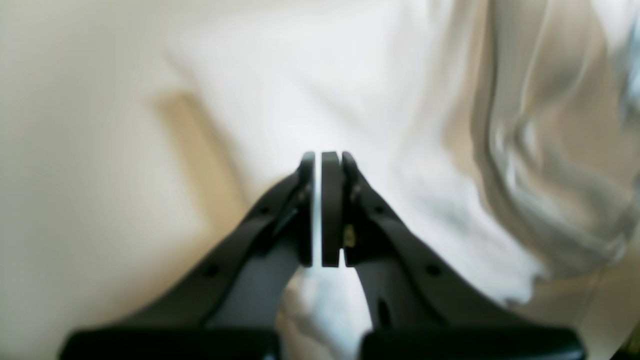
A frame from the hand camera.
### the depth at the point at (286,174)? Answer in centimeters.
around 17.3 cm

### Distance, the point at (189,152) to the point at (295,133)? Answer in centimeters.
around 6.6 cm

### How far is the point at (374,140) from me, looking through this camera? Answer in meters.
around 0.184 m

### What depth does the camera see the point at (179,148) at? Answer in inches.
around 6.5 in

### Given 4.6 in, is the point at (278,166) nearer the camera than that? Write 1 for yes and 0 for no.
0

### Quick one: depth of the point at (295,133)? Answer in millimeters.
around 174 mm

